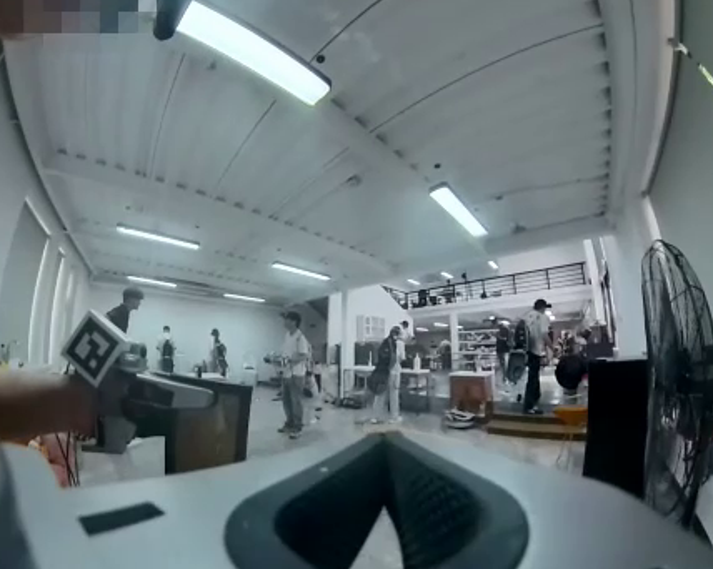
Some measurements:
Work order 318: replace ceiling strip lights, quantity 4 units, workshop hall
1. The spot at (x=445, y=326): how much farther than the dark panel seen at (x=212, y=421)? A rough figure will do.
Along the optical axis, the spot at (x=445, y=326) is offset behind the dark panel seen at (x=212, y=421) by 5.0 m.
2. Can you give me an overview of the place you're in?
I'm in a large, bright indoor space with a white ceiling and long strip lights. Several people are standing around near tables and boxes, and there is an upper level with a dark railing in the background. A big black fan stands on the right.
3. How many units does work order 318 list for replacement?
Work order 318 lists 4 units.
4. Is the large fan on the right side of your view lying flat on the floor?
No, the fan is standing upright.
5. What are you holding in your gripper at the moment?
I don't appear to be holding anything in my gripper.
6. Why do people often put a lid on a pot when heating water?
A lid traps heat and steam, so the water boils faster.
